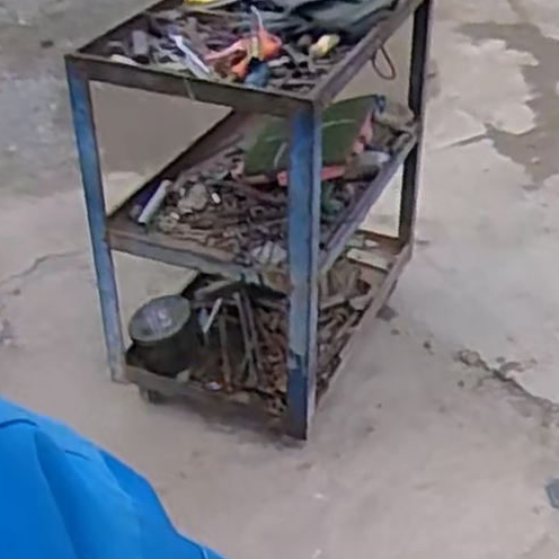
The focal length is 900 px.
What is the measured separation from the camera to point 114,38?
4.965 ft

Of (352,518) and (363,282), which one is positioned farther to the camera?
(363,282)

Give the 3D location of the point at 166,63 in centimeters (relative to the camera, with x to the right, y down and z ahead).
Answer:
(-18.2, -34.7, 146.3)

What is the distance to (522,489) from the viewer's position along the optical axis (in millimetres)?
1586

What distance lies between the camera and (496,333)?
6.444ft

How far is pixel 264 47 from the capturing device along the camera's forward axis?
1.417 meters

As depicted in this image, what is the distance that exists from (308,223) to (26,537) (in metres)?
1.158

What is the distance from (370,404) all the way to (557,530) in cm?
43.6

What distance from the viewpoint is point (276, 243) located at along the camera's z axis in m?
1.549

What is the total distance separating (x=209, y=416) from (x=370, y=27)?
0.767m

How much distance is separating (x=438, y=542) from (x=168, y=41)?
0.934 m

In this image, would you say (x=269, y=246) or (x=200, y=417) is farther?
(x=200, y=417)

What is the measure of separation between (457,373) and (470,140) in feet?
3.877

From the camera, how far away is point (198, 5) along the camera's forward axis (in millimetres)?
1647

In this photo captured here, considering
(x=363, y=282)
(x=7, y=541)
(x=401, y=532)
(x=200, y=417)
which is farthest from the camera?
(x=363, y=282)

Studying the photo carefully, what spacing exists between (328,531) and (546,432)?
504mm

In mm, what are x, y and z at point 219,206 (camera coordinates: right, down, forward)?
(-111, -135, 1681)

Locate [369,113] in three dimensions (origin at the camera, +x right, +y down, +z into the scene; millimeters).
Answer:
(181, -335, 1817)

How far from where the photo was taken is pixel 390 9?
1586 mm

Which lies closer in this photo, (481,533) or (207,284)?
(481,533)

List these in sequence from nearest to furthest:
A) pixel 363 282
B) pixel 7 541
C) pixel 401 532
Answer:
pixel 7 541, pixel 401 532, pixel 363 282

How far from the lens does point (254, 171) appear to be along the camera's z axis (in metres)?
1.695

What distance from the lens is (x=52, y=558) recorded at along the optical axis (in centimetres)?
23.8
